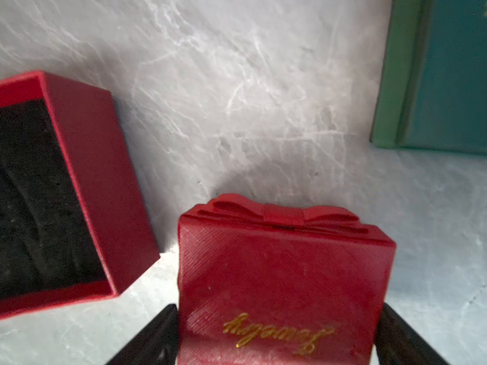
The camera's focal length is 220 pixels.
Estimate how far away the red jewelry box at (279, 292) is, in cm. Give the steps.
True size ≈ 7.9 cm
Opposite edges: (180, 292), (384, 294)
Apparent size = √((384 − 180)² + (294 − 292)²) = 204 px
Depth = focal length × true size ÷ apparent size = 220 × 7.9 ÷ 204 = 8.5 cm
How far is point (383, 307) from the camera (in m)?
0.089
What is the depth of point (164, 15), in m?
0.102
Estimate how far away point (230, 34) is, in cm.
10.2
